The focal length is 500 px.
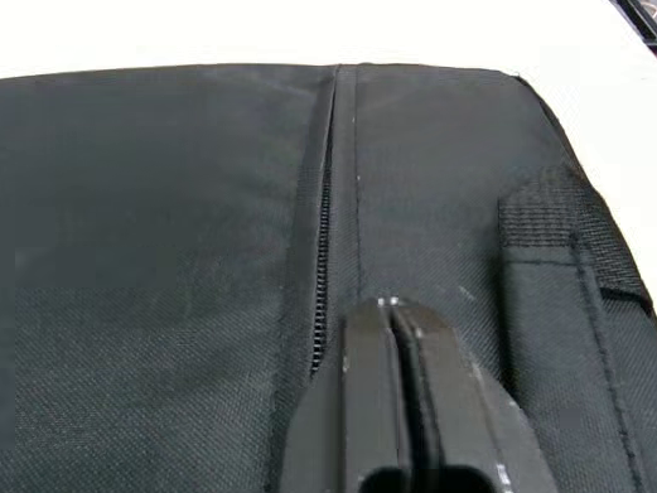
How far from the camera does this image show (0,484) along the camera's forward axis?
0.089 metres

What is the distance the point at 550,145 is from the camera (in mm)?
171

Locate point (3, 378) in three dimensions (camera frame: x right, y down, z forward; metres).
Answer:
(-0.068, 0.028, 0.104)

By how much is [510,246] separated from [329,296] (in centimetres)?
4.5

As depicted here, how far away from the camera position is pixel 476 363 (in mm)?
71

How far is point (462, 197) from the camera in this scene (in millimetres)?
145

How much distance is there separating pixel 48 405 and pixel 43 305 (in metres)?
0.029

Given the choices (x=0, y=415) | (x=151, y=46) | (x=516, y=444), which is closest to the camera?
(x=516, y=444)

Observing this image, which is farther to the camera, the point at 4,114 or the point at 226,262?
the point at 4,114

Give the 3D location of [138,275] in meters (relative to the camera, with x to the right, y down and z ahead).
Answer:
(-0.048, 0.007, 0.127)

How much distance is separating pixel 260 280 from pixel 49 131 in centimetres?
11.1

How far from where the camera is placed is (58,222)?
5.70 inches

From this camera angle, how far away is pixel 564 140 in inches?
6.92

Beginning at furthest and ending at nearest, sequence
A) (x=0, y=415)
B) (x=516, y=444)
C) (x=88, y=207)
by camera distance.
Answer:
(x=88, y=207)
(x=0, y=415)
(x=516, y=444)

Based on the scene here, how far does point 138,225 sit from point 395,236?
72 millimetres

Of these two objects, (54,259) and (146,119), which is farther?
(146,119)

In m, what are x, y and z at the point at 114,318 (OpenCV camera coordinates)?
(-0.050, 0.017, 0.116)

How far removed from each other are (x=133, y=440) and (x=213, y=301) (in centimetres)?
3.7

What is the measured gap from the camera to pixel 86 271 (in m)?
0.128

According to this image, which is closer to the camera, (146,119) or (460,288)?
(460,288)

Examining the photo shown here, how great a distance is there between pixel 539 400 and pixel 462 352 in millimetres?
33

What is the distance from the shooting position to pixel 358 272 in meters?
0.120

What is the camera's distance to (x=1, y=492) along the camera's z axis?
88mm
